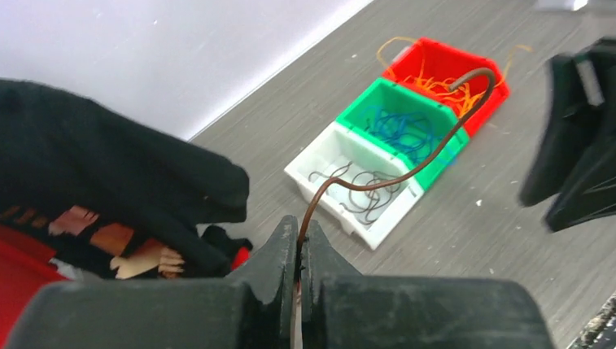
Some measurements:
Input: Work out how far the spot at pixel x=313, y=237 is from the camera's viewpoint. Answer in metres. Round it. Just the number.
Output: 0.12
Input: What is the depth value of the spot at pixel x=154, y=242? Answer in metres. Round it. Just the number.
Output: 0.48
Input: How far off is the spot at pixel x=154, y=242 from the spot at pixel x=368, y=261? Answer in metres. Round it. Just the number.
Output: 0.31
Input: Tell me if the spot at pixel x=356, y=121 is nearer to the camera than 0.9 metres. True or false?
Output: true
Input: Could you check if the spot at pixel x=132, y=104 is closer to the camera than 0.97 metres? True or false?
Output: true
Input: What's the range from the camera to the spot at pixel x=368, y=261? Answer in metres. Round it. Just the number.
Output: 0.53
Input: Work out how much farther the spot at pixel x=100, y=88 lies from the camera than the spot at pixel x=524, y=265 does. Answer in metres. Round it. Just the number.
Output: 0.13
